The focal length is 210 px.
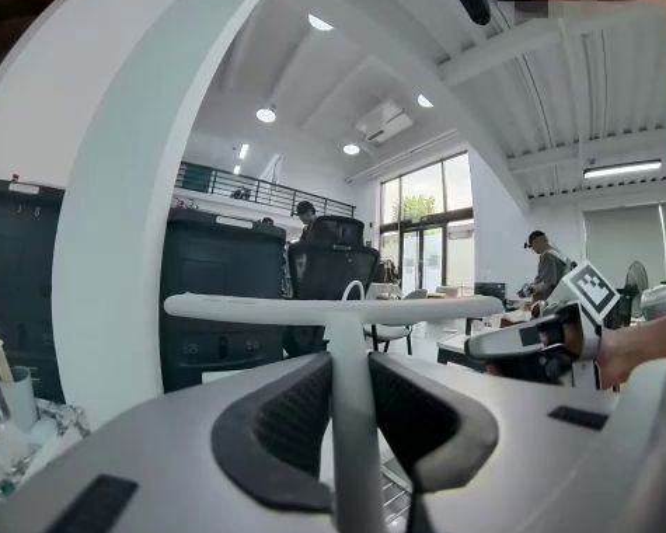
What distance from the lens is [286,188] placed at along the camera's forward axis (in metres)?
5.833

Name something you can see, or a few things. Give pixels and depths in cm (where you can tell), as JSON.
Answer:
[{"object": "level blade", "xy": [318, 309]}, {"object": "handle", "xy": [348, 415], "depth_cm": 9.2}]

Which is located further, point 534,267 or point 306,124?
point 306,124

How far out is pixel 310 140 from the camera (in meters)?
6.042

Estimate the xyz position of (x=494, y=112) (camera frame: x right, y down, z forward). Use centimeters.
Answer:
(162.1, -153.8, 147.7)

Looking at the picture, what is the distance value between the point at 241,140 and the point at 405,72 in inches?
214.79

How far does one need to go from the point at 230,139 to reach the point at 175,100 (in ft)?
19.932

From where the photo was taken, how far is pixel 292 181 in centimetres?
593.3

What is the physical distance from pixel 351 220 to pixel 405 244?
5212 millimetres

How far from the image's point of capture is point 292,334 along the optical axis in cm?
112.9

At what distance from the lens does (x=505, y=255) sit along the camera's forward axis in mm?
3499

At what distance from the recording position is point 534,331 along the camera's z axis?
0.156m

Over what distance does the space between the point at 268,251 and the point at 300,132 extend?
6505 millimetres

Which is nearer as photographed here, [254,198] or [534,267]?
[534,267]

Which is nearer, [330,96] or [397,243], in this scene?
[330,96]

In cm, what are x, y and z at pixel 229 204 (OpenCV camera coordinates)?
(-266.0, -155.6, 498.7)

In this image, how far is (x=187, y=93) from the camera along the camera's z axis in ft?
1.212

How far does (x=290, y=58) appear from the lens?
128.06 inches
